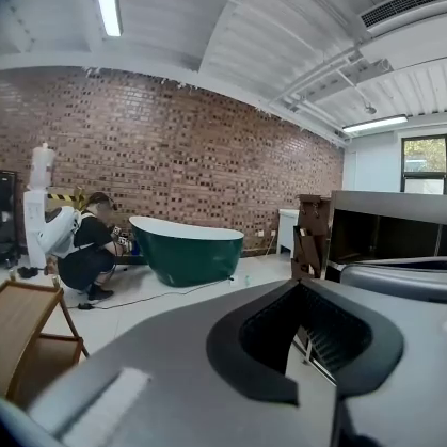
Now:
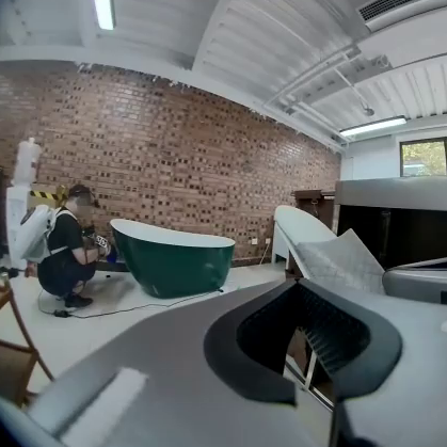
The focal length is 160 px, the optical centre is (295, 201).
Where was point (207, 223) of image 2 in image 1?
[217, 217]
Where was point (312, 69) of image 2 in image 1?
[315, 71]
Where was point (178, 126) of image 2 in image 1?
[188, 127]
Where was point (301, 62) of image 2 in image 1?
[305, 63]
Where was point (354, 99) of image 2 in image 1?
[357, 98]
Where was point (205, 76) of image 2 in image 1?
[212, 77]
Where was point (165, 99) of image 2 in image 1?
[174, 101]
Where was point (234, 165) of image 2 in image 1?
[241, 163]
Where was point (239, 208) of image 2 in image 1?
[246, 203]
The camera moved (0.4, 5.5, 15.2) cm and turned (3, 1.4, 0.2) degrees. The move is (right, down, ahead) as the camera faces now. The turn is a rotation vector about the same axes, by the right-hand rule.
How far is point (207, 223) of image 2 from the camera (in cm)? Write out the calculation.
In image 1: (217, 217)
Lens distortion: too large to triangulate
Depth by eye ≈ 200.5 cm
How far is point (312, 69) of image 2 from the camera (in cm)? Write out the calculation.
In image 1: (315, 71)
Lens distortion: too large to triangulate
Depth by eye ≈ 159.9 cm
